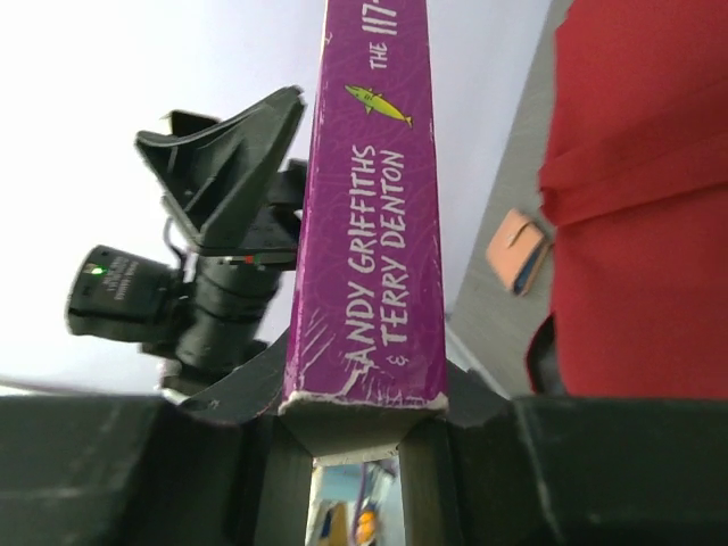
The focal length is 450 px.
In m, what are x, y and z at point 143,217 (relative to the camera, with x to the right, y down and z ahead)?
(-0.345, -0.085, 0.689)

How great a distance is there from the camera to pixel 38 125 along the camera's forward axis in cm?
64.1

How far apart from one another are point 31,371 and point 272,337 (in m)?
0.415

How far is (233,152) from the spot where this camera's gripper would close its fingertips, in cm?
11.4

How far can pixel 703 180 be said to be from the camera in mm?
236

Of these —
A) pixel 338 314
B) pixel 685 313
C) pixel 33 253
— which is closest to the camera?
pixel 338 314

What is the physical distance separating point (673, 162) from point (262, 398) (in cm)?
27.4

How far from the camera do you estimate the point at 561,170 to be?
0.326 metres

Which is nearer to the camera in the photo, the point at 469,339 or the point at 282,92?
the point at 282,92

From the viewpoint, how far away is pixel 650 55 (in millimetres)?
290

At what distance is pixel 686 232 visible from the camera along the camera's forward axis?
24.2 centimetres

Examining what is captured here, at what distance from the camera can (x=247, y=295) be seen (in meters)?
0.284

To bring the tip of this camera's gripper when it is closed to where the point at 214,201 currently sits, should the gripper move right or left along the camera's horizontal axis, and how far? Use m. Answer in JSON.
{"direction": "left", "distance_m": 0.072}

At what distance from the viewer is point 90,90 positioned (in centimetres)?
63.2

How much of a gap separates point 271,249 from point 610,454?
217 mm

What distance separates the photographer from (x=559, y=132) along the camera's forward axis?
0.356 meters

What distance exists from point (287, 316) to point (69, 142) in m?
0.419

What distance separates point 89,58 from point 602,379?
2.412 feet

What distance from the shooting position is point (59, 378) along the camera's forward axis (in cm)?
76.0

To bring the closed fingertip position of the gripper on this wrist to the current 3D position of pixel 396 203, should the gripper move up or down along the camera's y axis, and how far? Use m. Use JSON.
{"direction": "up", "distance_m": 0.030}

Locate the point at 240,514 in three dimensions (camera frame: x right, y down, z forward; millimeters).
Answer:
(-17, 33, 60)

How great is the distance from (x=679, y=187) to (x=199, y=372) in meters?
0.332

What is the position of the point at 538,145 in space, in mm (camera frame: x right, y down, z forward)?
(224, -165, 574)

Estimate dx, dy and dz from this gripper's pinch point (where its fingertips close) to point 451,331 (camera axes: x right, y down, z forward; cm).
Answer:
(13.9, 7.6, 56.1)

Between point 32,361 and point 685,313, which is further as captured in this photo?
point 32,361

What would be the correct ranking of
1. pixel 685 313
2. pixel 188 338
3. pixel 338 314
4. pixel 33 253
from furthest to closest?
1. pixel 33 253
2. pixel 188 338
3. pixel 685 313
4. pixel 338 314

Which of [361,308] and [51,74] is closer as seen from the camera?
[361,308]
